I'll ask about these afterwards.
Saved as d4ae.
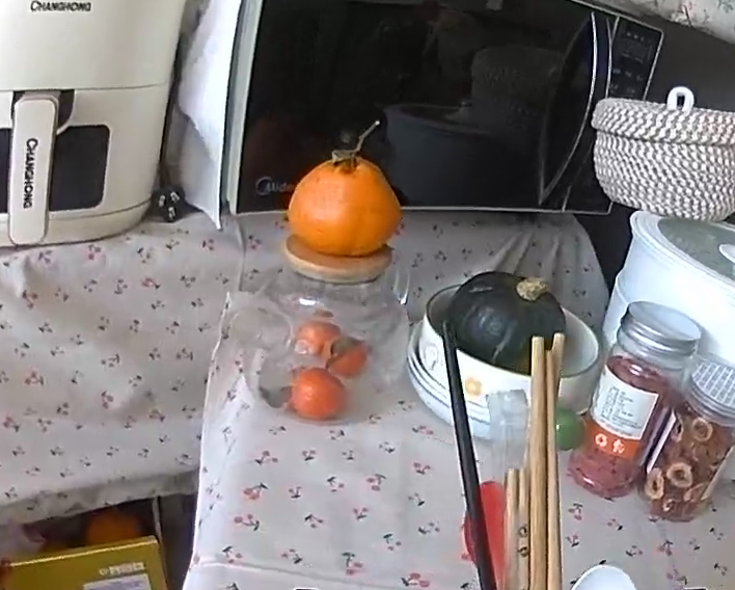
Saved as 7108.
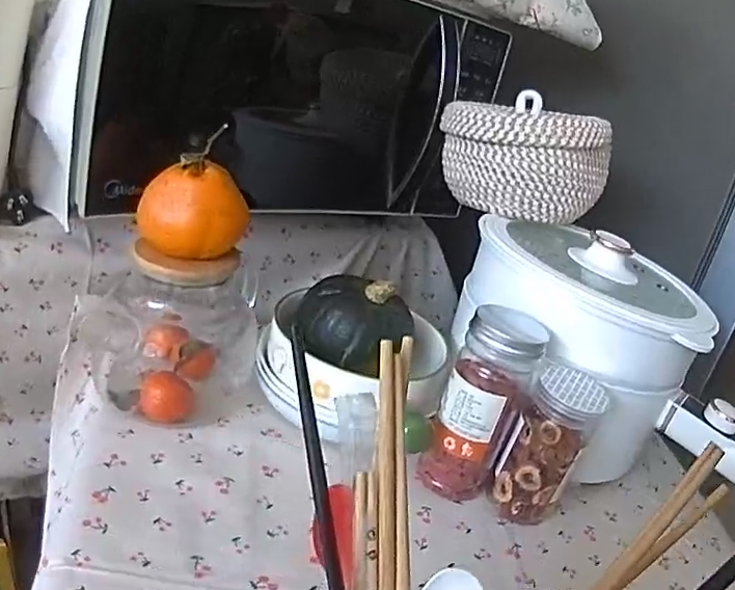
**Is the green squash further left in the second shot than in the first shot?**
yes

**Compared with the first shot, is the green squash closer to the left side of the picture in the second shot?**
yes

